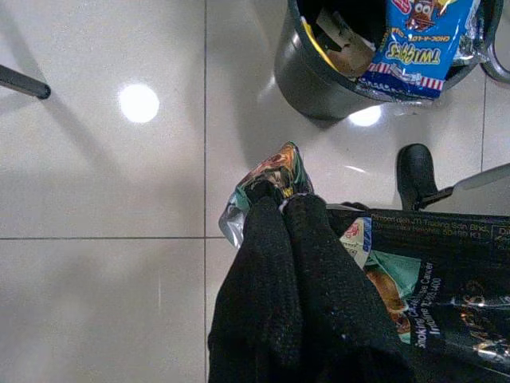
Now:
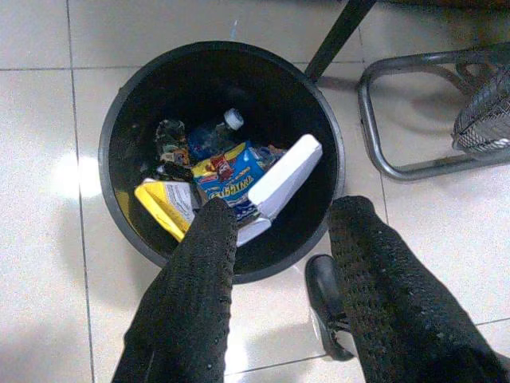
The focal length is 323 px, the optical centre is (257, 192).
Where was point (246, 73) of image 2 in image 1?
out of view
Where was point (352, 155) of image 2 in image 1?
hidden
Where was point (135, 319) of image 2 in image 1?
on the gripper
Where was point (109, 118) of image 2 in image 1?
out of view
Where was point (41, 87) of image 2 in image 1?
out of view
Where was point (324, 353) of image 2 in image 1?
hidden
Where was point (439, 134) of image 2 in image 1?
out of view
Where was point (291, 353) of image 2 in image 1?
hidden
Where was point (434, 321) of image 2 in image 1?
on the gripper
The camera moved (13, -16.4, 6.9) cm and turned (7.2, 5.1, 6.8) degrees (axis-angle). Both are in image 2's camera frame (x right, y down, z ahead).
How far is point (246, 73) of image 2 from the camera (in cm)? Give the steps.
Match in image 1: out of view, so can't triangulate
Depth by eye ≈ 39.4 cm
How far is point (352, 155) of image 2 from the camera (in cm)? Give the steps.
Match in image 1: hidden, so can't triangulate
Depth by eye ≈ 64.0 cm
